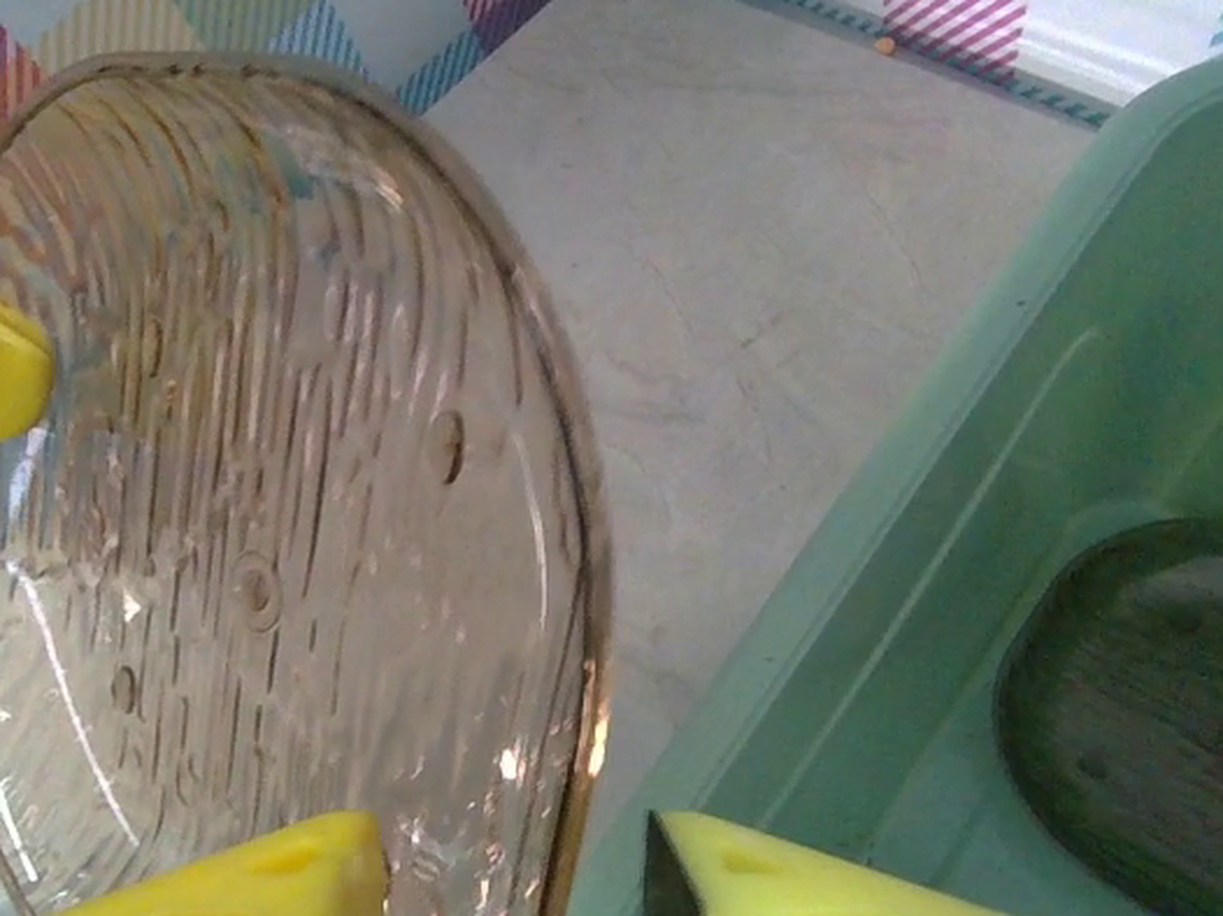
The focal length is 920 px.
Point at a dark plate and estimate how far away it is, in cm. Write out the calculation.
Pixel: (1140, 698)
Endpoints: (1124, 531), (1124, 891)
Size in pixels = 891 − 531 = 360 px
True size ≈ 12.2 cm
Depth = focal length × true size / size in pixels = 920 × 12.2 / 360 = 31.2 cm
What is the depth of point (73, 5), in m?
0.523
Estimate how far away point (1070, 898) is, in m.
0.310
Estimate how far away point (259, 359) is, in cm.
14.0
